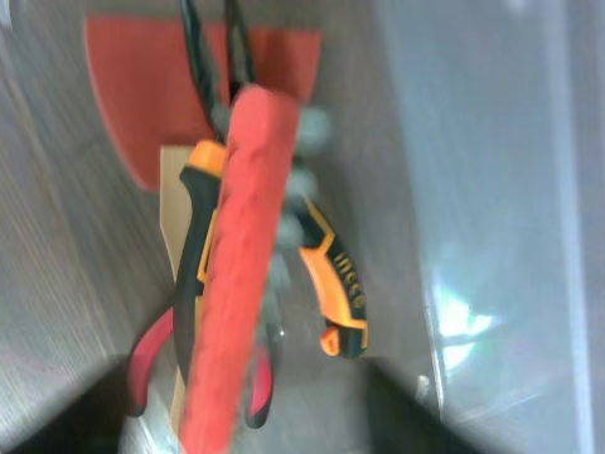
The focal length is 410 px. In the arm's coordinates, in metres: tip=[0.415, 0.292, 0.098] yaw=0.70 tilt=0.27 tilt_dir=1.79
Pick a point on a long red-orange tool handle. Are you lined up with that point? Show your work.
Long red-orange tool handle: pixel (240, 254)
Spot straight below the gripper: (225, 301)
Gap right in the picture ≈ 0.005 m
Gap up in the picture ≈ 0.017 m
Picture right, in the arm's axes = (cos(yaw), sin(yaw)) = (cos(0.70), sin(0.70)) = (0.765, 0.644)
Picture up, in the arm's axes = (-sin(yaw), cos(yaw)) = (-0.644, 0.765)
Move = gap right × picture right + gap up × picture up = 0.005 × (0.765, 0.644) + 0.017 × (-0.644, 0.765) = (-0.007, 0.016) m
Goal = tip + move = (0.415, 0.292) + (-0.007, 0.016) = (0.408, 0.308) m
Length of the move = √((-0.007)² + 0.016²) = 0.017 m
Lined up (within 0.02 m)? 0.017 < 0.02, so yes
